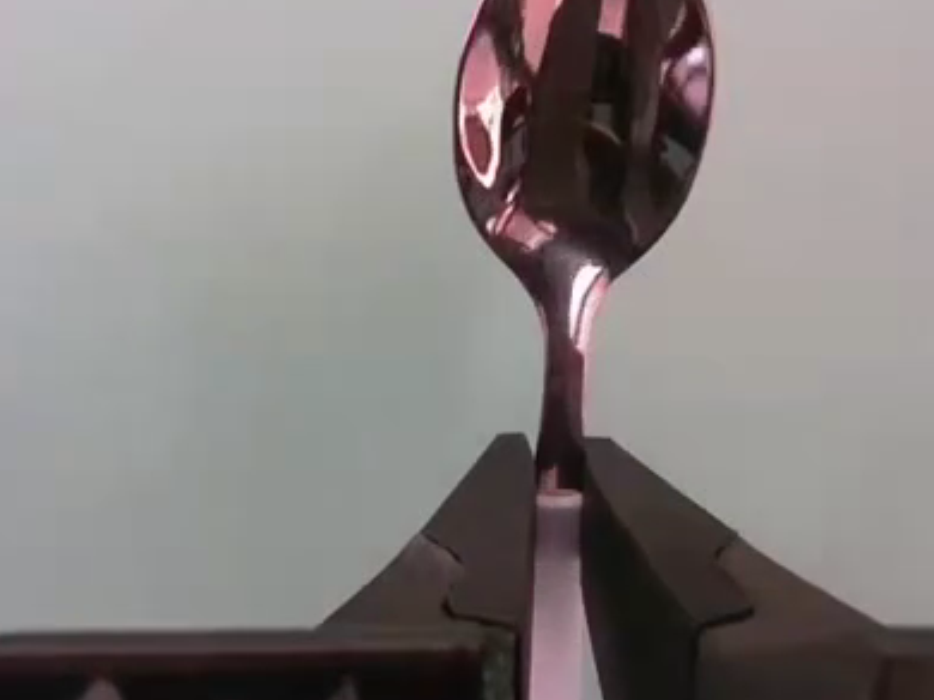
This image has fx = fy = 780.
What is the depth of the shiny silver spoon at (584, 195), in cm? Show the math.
Actual size ≈ 2.9 cm
Edge pixels: (459, 180), (678, 207)
Size in the image = √((678 − 459)² + (207 − 180)²) = 221 px
Depth = focal length × actual size / size in the image = 780 × 2.9 / 221 = 10.2 cm
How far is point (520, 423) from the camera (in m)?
0.151
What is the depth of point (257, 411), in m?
0.146
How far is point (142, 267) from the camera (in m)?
0.144
